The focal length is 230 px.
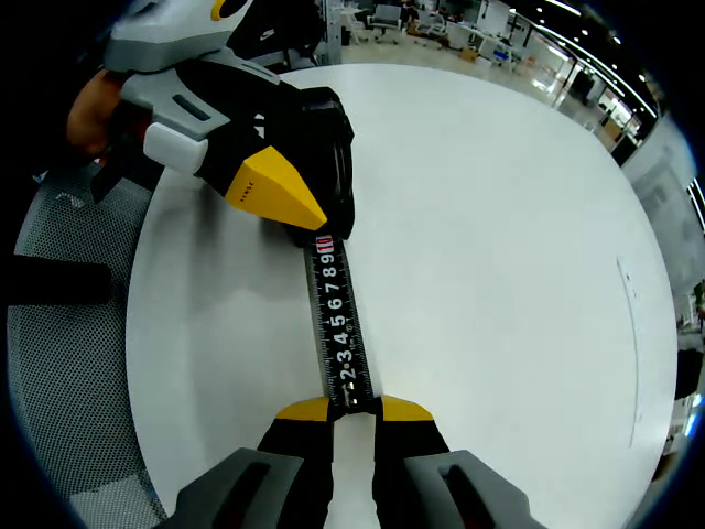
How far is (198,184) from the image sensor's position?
0.604 feet

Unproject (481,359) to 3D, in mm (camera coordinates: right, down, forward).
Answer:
(85, 53, 134)

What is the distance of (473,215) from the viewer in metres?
0.171

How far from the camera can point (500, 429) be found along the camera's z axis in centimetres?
11.7

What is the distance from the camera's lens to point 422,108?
0.742 ft

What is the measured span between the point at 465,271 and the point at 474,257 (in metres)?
0.015

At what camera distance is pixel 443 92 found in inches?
9.96

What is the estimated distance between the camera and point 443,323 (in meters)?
0.142

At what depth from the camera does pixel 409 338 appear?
139 millimetres

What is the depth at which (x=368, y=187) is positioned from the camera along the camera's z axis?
0.176 meters

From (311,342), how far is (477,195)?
0.183 m

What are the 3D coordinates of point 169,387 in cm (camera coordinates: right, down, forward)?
(-14.2, 8.1, 12.1)

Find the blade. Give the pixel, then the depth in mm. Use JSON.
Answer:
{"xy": [336, 332], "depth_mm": 122}

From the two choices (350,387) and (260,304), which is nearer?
(350,387)

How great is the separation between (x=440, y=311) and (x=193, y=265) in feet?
0.619

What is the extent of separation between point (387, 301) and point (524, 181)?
21.5 centimetres

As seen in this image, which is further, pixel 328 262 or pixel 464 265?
pixel 464 265
